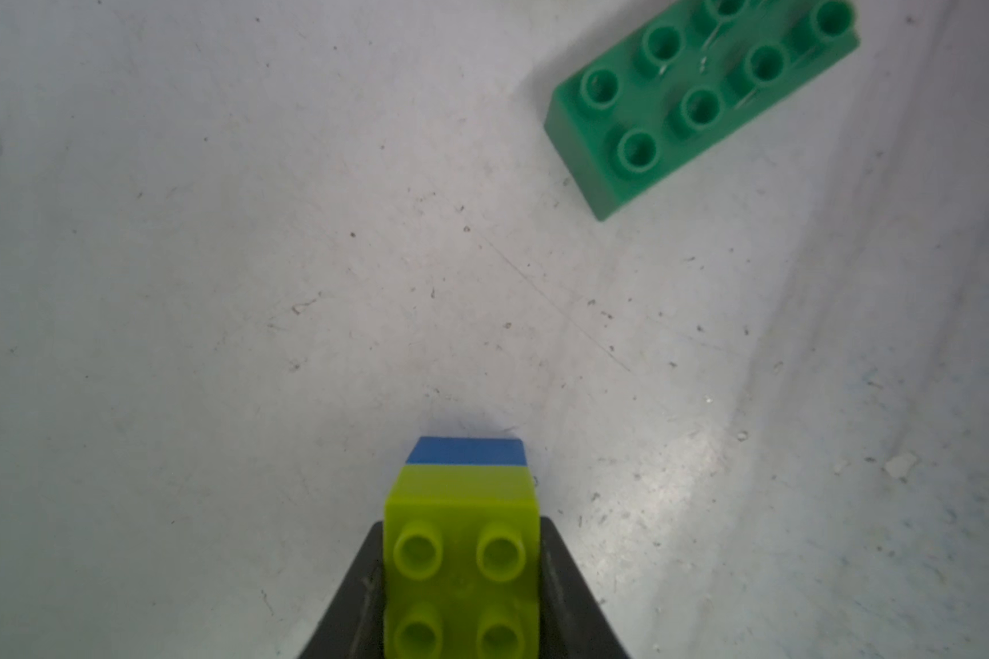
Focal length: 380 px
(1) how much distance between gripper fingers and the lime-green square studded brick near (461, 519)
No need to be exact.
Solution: The gap is 3 cm.
